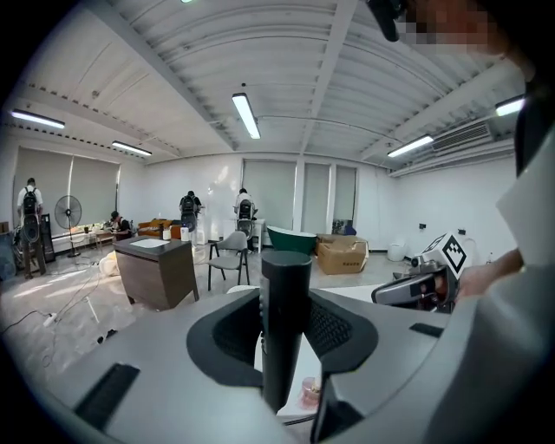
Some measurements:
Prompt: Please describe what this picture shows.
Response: A wide-angle view past a gripper shows a bright, white-walled room in which several people are present among scattered furniture and equipment.

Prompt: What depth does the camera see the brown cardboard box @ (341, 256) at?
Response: About 2.29 m from the camera.

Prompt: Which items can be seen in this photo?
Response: The photo shows a gripper, a desk, a chair, a cardboard box, a standing fan, ceiling lights and several people.

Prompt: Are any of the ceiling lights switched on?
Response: Yes, several ceiling lights are switched on.

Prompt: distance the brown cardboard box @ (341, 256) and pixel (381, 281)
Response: ~0.96 m

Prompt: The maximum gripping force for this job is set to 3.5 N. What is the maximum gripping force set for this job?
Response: 3.5 N

